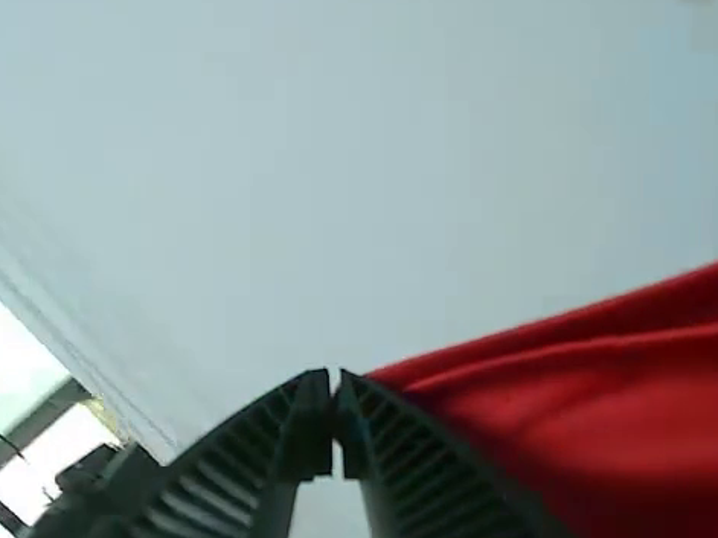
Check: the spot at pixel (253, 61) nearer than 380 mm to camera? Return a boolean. False
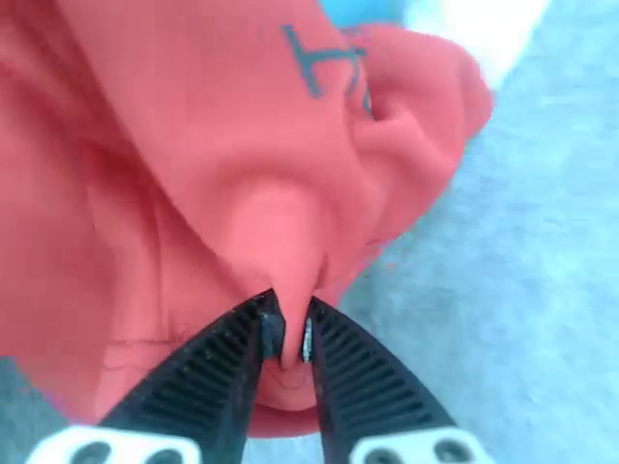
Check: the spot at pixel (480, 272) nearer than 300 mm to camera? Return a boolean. True
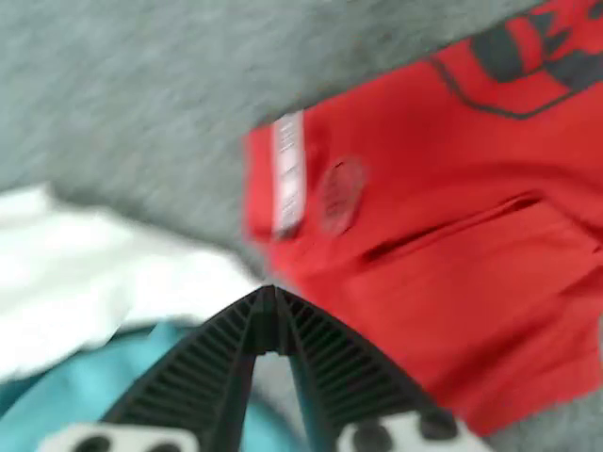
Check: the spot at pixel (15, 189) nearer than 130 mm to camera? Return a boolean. False
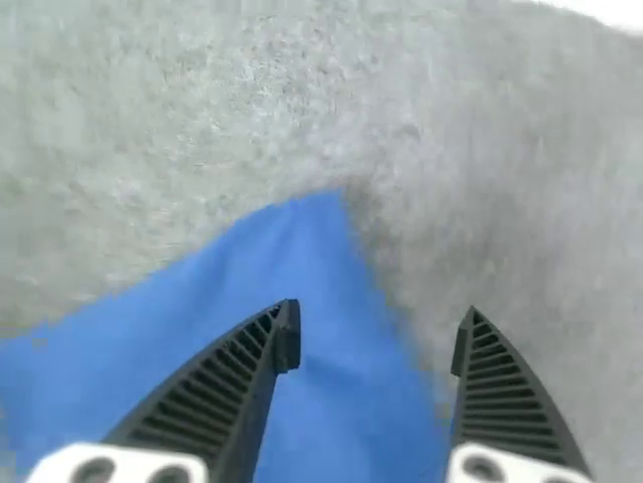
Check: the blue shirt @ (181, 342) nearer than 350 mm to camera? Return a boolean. True
